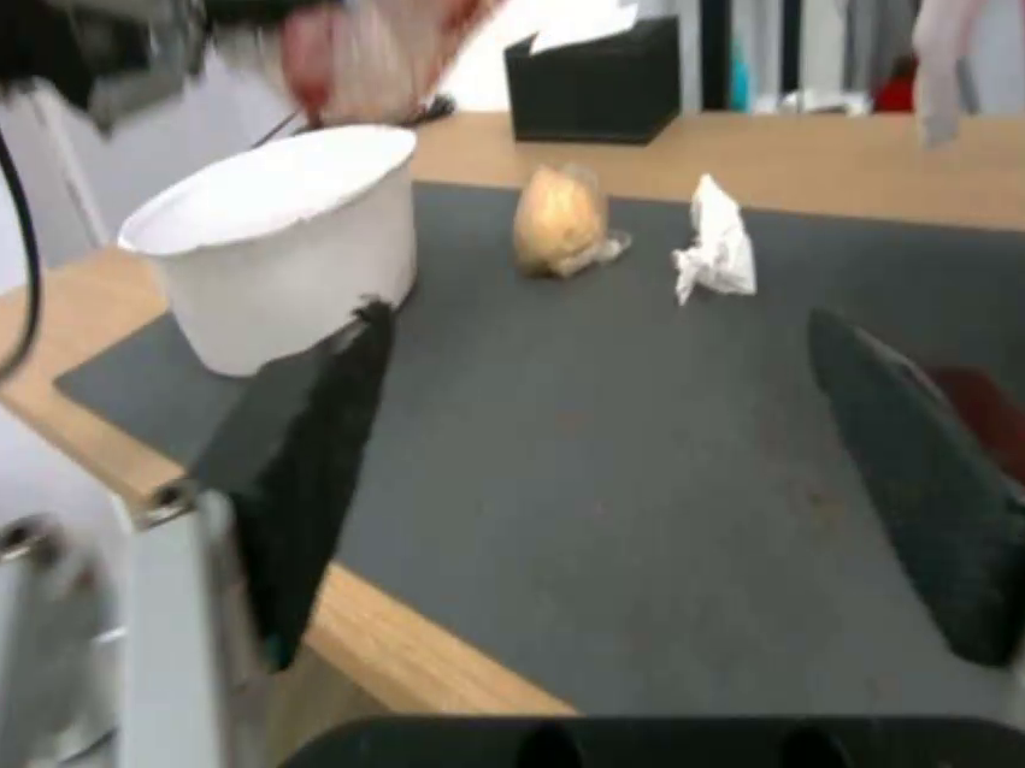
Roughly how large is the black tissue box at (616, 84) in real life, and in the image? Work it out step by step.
Actual size ≈ 21.9 cm
Edges: (510, 97), (678, 77)
Size in pixels = √((678 − 510)² + (97 − 77)²) = 169 px
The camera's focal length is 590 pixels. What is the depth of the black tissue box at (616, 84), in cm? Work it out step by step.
Depth = focal length × actual size / size in pixels = 590 × 21.9 / 169 = 76.5 cm
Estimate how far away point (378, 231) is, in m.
0.446
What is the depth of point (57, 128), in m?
0.888
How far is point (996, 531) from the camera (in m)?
0.080
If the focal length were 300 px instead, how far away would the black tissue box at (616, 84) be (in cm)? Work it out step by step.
Depth = focal length × actual size / size in pixels = 300 × 21.9 / 169 = 38.9 cm
